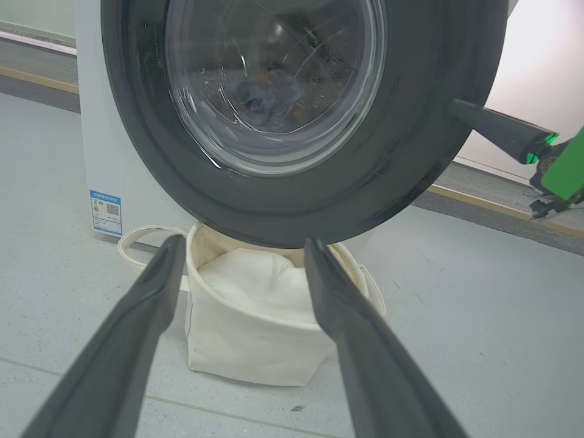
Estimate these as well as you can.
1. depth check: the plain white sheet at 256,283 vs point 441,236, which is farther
Point 441,236
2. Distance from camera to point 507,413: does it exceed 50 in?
No
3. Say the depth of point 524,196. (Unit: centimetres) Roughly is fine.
151 cm
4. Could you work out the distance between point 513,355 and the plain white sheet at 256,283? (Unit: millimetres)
704 mm
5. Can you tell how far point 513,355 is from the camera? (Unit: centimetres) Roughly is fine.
79 cm
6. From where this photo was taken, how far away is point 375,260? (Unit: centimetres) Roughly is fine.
92 cm
